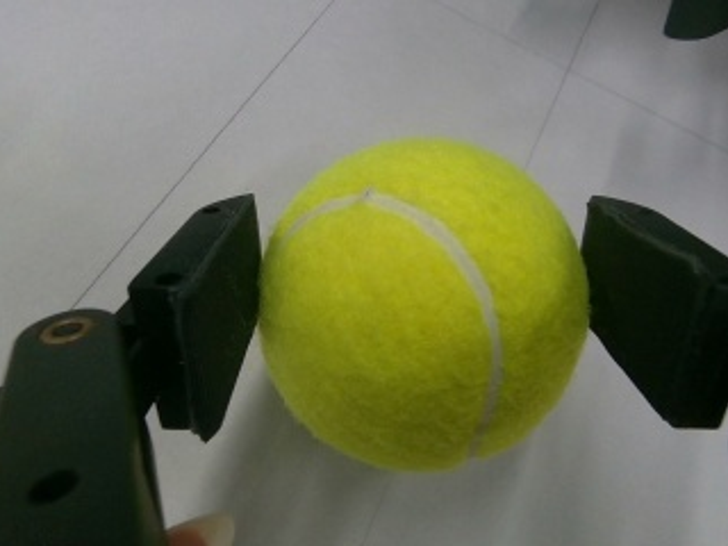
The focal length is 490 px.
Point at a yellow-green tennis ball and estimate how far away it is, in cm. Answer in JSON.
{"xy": [424, 276], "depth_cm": 8.2}
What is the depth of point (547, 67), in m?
0.194
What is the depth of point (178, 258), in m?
0.081
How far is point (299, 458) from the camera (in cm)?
11.9
